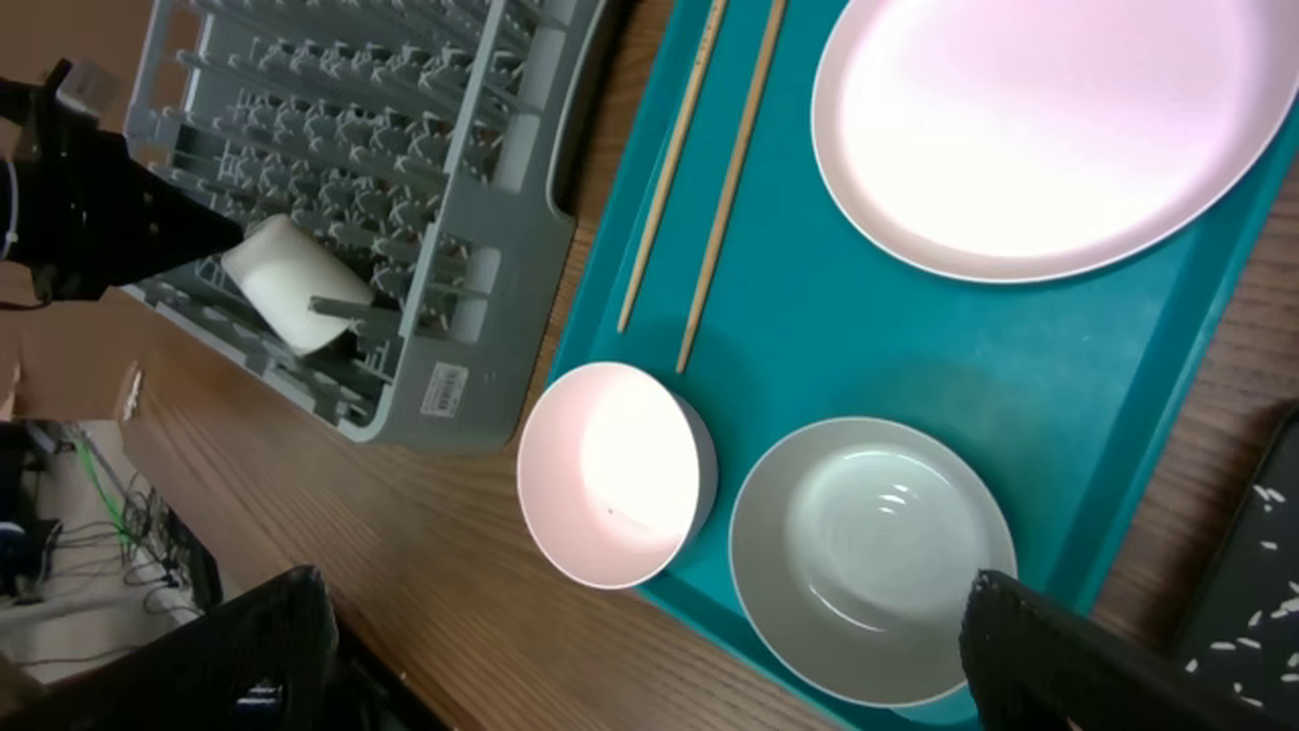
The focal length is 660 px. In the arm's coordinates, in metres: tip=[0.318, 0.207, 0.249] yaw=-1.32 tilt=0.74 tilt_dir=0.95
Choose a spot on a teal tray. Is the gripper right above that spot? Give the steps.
Teal tray: at (1040, 372)
Where the gripper would land: (918, 491)
Error right in the image ≈ 0.053 m
Error up in the image ≈ 0.054 m
Image right, in the arm's axes = (cos(yaw), sin(yaw)) = (cos(-1.32), sin(-1.32)) = (0.248, -0.969)
Image up, in the arm's axes = (-sin(yaw), cos(yaw)) = (0.969, 0.248)
Move = error right × image right + error up × image up = 0.053 × (0.248, -0.969) + 0.054 × (0.969, 0.248) = (0.065, -0.038) m
Target = tip + move = (0.318, 0.207) + (0.065, -0.038) = (0.383, 0.169) m
Distance to move = √(0.065² + (-0.038)²) = 0.075 m
Lined up (within 0.02 m)? 0.075 ≥ 0.02, so no
